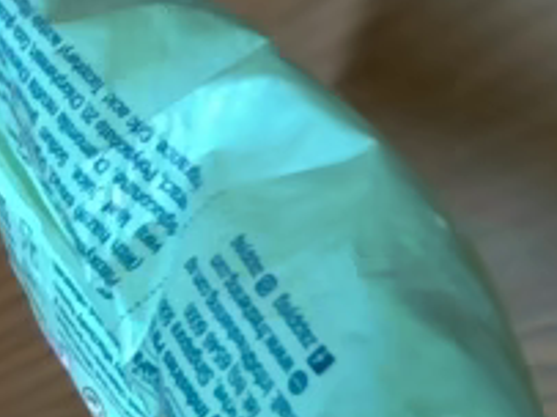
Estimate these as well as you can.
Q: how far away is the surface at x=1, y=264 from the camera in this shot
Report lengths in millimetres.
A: Approximately 349 mm.
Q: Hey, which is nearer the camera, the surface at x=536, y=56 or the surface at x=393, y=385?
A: The surface at x=393, y=385.
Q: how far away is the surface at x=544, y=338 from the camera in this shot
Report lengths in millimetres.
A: Approximately 259 mm.
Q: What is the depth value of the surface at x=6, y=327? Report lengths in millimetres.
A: Approximately 355 mm.
